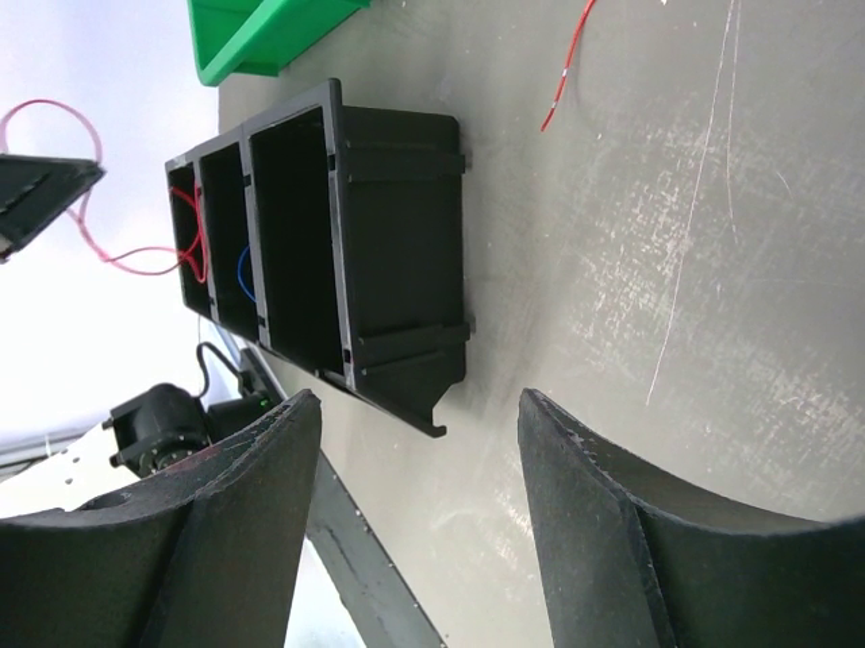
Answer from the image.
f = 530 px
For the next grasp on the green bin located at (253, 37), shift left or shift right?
My answer: left.
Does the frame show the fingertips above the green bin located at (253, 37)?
No.
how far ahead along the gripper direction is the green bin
That'd be 27.9 centimeters.
